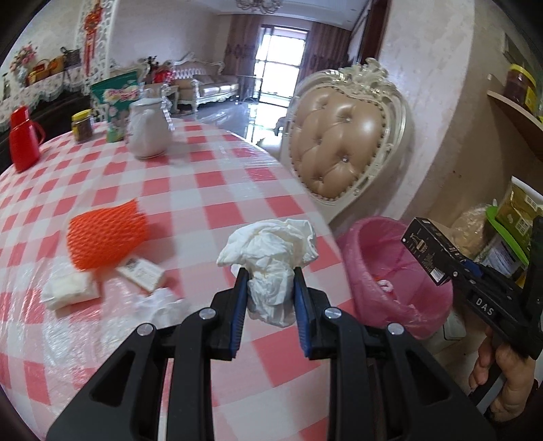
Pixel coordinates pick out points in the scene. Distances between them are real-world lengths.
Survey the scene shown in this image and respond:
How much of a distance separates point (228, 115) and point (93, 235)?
13.616ft

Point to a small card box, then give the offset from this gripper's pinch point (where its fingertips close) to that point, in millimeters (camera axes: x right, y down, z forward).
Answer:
[143, 273], offset (-151, 25, 79)

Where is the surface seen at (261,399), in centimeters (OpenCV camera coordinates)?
(-0.9, 17.1, 14.9)

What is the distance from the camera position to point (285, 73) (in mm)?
4380

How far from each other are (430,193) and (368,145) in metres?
0.22

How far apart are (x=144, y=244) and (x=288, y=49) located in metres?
5.72

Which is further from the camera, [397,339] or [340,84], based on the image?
[340,84]

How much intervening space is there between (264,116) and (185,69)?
210.7 cm

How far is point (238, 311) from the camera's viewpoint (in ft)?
0.27

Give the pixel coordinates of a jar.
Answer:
(82, 126)

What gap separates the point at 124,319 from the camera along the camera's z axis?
6.90 inches

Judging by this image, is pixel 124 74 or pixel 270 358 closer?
pixel 270 358

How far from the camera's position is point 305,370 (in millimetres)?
178

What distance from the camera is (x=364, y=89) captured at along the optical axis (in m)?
0.53

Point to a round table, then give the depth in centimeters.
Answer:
(210, 190), 37.8 centimeters

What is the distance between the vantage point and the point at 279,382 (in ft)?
0.54

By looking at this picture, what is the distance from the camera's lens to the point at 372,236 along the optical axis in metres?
0.41

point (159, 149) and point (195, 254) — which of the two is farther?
point (159, 149)

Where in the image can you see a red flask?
(24, 139)

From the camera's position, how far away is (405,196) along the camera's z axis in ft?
1.53

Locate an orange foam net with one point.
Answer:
[105, 234]

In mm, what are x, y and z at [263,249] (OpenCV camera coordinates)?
(-4, 14, 108)

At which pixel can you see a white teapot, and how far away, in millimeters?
[149, 132], 378 millimeters
